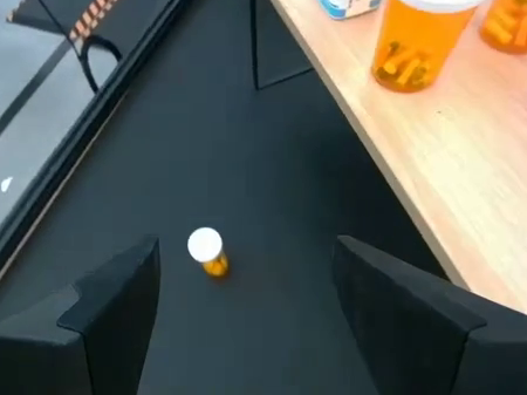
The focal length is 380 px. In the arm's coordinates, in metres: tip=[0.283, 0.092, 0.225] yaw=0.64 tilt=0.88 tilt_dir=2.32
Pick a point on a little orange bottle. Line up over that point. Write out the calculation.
Little orange bottle: pixel (206, 252)
Spot straight below the gripper: (259, 350)
Offset right in the picture ≈ -0.036 m
Offset up in the picture ≈ 0.064 m
Picture right, in the arm's axes = (cos(yaw), sin(yaw)) = (cos(0.64), sin(0.64)) = (0.802, 0.597)
Picture up, in the arm's axes = (-sin(yaw), cos(yaw)) = (-0.597, 0.802)
Move = offset right × picture right + offset up × picture up = -0.036 × (0.802, 0.597) + 0.064 × (-0.597, 0.802) = (-0.067, 0.030) m
Target = tip + move = (0.283, 0.092) + (-0.067, 0.030) = (0.216, 0.122) m
Distance to move = √((-0.067)² + 0.030²) = 0.073 m
Lined up before the move (within 0.02 m)? 0.073 ≥ 0.02, so no
